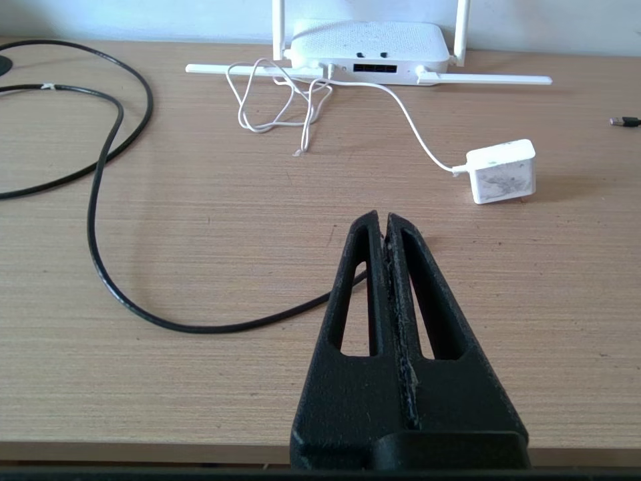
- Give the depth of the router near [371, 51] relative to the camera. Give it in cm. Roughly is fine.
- 58 cm.
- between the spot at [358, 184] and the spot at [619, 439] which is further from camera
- The spot at [358, 184].
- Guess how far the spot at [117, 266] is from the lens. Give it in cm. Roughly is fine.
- 39 cm.
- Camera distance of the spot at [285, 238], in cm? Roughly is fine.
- 41 cm.
